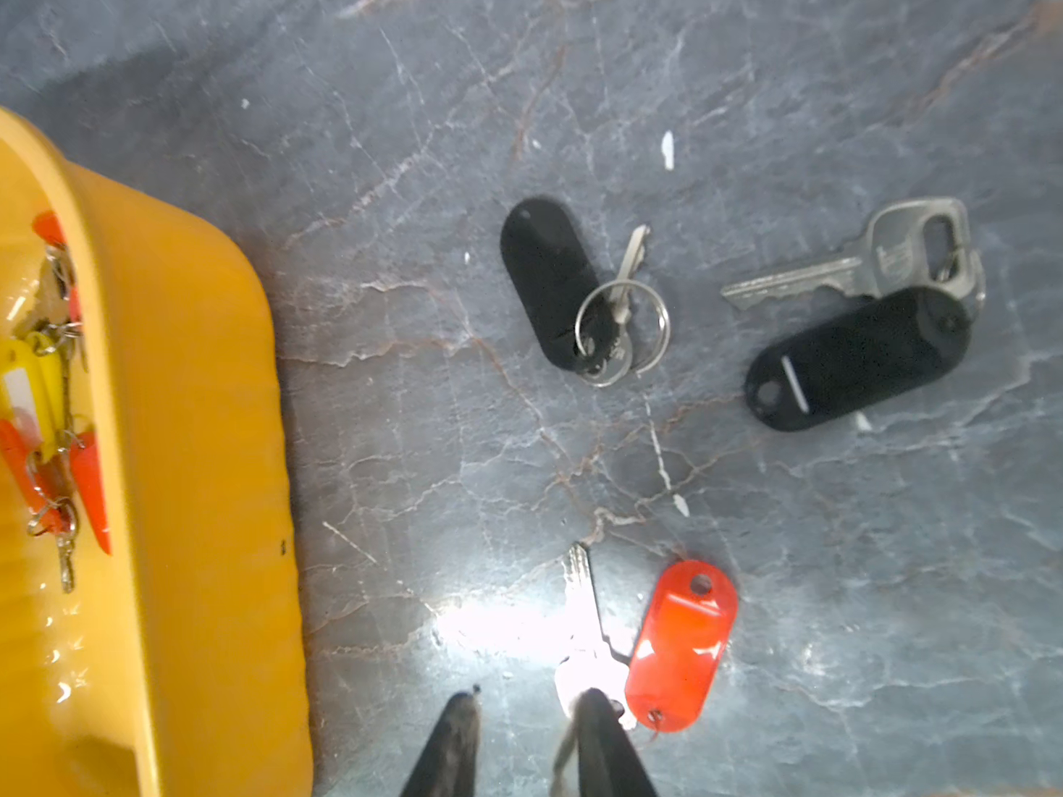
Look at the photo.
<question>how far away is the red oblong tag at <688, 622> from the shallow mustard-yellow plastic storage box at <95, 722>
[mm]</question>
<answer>roughly 265 mm</answer>
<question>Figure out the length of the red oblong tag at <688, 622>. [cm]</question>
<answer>roughly 4.9 cm</answer>
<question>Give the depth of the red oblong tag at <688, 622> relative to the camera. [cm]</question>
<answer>roughly 13.7 cm</answer>
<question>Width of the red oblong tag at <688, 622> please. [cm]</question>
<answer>roughly 2.2 cm</answer>
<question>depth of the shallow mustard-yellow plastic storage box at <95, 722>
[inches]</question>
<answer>roughly 8.7 in</answer>
